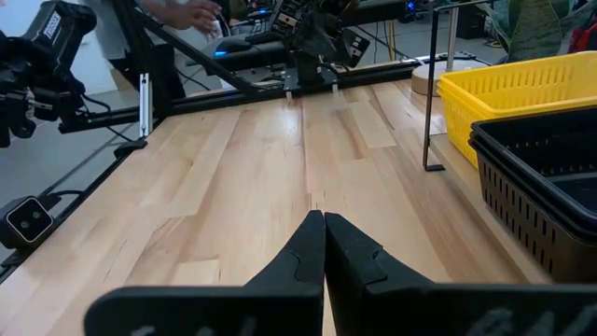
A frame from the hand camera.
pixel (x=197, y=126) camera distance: 25.8 inches
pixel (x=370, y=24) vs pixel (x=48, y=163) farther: pixel (x=48, y=163)
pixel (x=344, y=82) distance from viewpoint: 28.2 inches
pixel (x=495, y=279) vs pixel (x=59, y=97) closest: pixel (x=495, y=279)
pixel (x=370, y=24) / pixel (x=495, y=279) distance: 15.9 inches
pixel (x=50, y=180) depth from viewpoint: 21.4 inches
